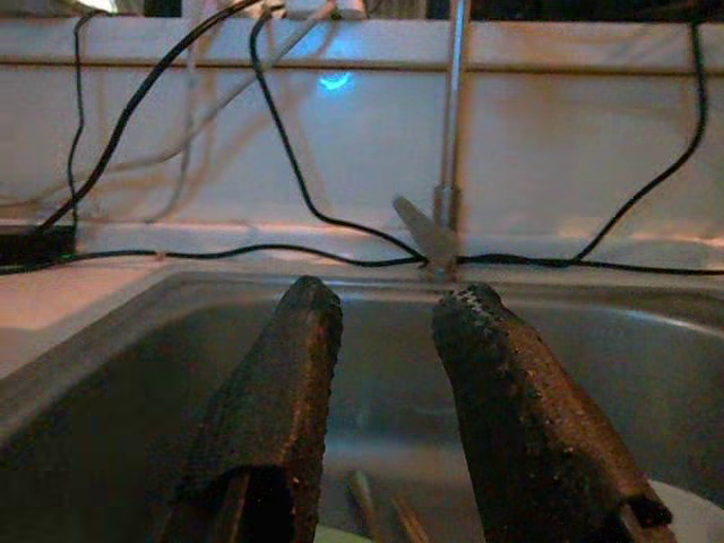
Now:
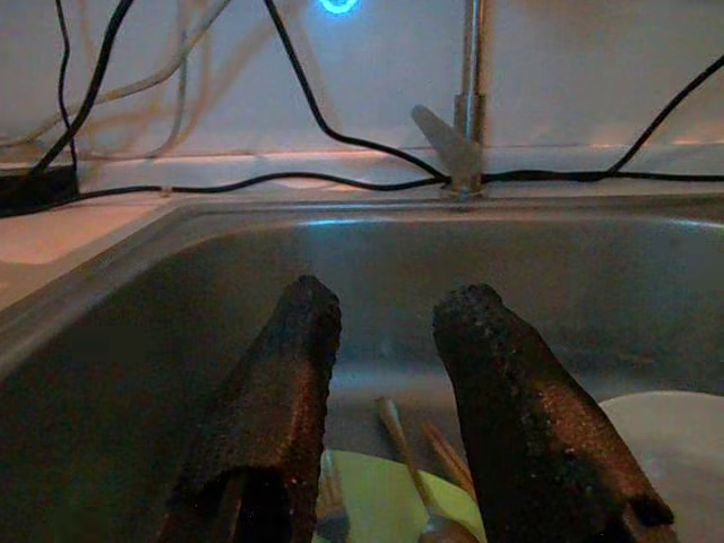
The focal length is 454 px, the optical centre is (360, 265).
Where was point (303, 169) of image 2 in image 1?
[292, 242]
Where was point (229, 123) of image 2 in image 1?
[225, 196]
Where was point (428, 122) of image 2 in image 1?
[408, 211]
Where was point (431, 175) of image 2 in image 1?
[410, 255]
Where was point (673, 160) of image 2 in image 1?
[632, 252]
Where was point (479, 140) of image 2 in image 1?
[455, 226]
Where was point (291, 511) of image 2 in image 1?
on the gripper
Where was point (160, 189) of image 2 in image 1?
[154, 253]
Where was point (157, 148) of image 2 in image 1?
[155, 214]
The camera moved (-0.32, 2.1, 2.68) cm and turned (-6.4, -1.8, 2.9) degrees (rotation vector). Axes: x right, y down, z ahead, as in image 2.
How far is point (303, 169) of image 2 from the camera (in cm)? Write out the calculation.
Same point in image 1: (292, 242)
Lens distortion: small
Without the rotation = (292, 242) rotated by (6.4, 1.8, -2.9) degrees = (303, 194)
Disparity in y = 194 - 169 = 25 px
Pixels from centre = 194 - 265 = -71 px
Depth = (focal length · move down - pixels from centre · move ahead) / disparity = (454 · 2.1 - (-71) · 2.68) / 25 = (953.4 - (-190.28)) / 25 = 1143.68 / 25 = 45.7 cm
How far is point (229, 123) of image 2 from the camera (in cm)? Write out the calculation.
Same point in image 1: (225, 196)
Lens distortion: small
Without the rotation = (225, 196) rotated by (6.4, 1.8, -2.9) degrees = (233, 151)
Disparity in y = 151 - 123 = 28 px
Pixels from centre = 151 - 265 = -114 px
Depth = (focal length · move down - pixels from centre · move ahead) / disparity = (454 · 2.1 - (-114) · 2.68) / 28 = (953.4 - (-305.52)) / 28 = 1258.92 / 28 = 45.0 cm
